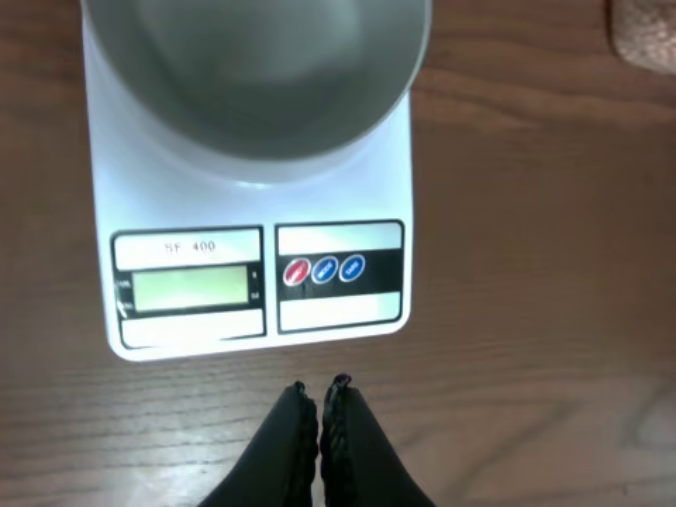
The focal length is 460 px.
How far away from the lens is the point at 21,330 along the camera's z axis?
0.208 meters

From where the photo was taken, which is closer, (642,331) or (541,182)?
(541,182)

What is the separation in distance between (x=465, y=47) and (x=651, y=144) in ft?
0.502

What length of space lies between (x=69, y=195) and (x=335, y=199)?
0.416 feet

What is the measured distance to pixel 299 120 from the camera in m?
0.200

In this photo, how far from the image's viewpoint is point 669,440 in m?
0.331

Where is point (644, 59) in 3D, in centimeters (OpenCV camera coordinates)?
(19.2, -12.2, 29.0)

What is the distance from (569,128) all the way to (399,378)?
0.190 meters

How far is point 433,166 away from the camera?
0.875 ft

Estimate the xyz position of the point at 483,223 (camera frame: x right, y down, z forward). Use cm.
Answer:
(8.8, -1.8, 27.8)

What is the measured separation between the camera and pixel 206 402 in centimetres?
23.5

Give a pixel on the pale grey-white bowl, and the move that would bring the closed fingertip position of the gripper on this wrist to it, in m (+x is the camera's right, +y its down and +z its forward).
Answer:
(254,71), offset (-0.033, -0.113, 0.103)

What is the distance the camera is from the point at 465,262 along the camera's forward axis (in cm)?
27.6

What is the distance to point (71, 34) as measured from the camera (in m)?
0.209

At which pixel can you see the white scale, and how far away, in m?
[251,282], 0.221 m

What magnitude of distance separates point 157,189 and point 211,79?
54mm

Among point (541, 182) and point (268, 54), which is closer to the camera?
point (268, 54)

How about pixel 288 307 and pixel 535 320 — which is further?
pixel 535 320

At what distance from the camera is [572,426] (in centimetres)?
30.5
